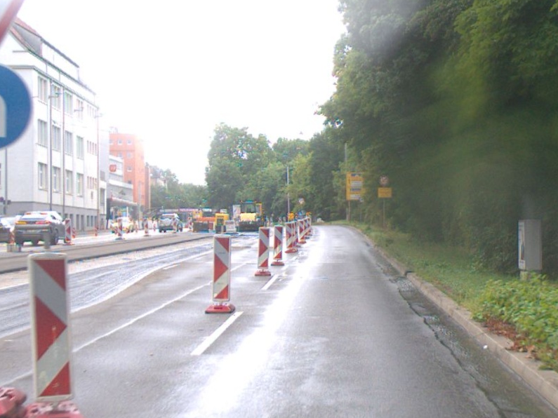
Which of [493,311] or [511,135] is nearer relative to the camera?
[493,311]

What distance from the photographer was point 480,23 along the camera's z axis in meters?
22.3

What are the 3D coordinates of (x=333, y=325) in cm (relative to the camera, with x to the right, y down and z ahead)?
(78, 162, 1641)

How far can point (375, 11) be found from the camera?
32040 mm

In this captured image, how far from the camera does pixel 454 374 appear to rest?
36.9 ft

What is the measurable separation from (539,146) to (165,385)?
12813 mm

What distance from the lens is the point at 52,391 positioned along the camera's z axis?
8.74 m

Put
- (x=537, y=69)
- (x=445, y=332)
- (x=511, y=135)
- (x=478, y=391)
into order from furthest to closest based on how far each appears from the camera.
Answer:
(x=511, y=135) → (x=537, y=69) → (x=445, y=332) → (x=478, y=391)

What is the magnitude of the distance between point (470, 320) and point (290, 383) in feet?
19.5

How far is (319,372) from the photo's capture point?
1138cm

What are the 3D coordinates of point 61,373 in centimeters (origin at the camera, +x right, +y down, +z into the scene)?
(-165, 120, 879)

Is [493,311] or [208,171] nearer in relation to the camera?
[493,311]

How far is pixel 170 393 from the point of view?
401 inches

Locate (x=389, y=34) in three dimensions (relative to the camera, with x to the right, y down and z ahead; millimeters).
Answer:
(3121, -4691, 31799)

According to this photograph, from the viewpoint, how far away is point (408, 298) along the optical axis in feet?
70.6

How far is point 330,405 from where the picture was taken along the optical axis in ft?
31.1

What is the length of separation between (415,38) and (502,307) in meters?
18.3

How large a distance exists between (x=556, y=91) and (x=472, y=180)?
7694 millimetres

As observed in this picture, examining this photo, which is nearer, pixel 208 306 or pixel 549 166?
pixel 208 306

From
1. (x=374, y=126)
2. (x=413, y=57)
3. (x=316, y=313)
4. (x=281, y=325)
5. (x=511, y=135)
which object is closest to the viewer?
(x=281, y=325)

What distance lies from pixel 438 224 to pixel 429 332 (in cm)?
3884

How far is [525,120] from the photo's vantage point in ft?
74.1

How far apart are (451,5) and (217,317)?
12.7 m
